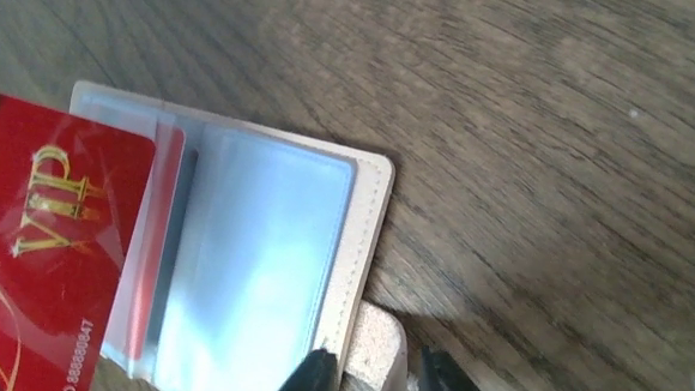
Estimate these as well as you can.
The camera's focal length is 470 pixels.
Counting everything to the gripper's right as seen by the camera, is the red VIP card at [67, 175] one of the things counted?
No

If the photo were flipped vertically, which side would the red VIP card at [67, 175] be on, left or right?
Left

